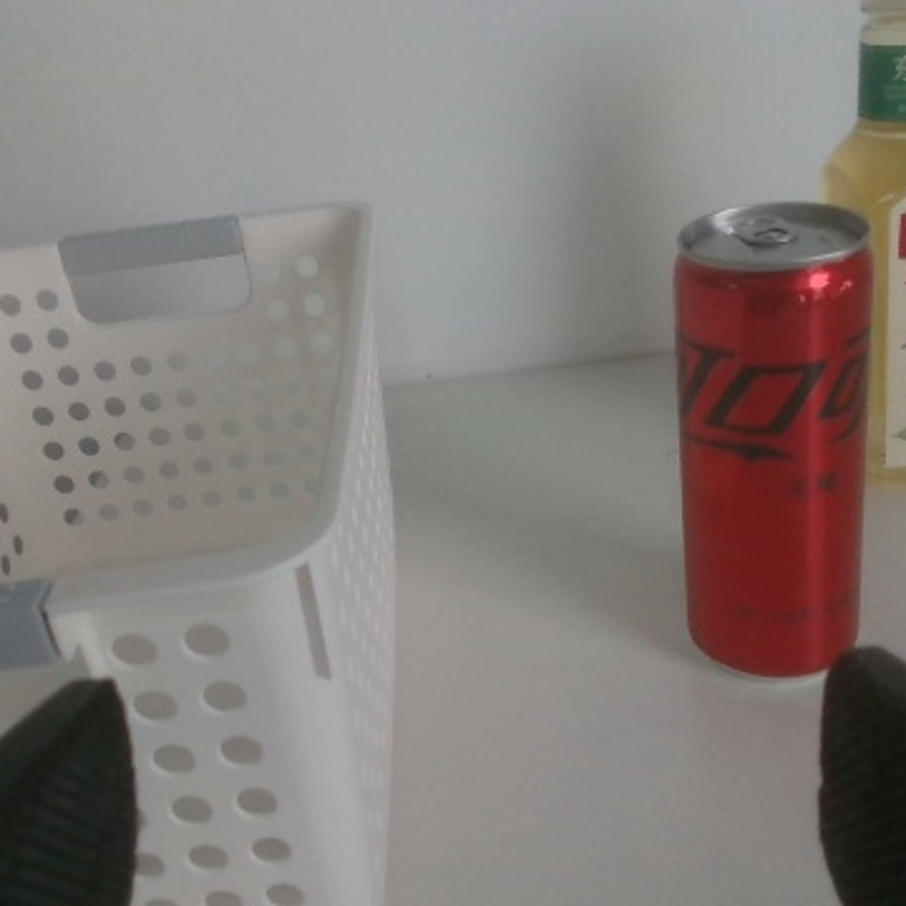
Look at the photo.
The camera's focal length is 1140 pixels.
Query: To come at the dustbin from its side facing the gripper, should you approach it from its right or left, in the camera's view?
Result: Right.
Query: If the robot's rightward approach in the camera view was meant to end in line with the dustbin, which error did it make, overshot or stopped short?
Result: Overshot.
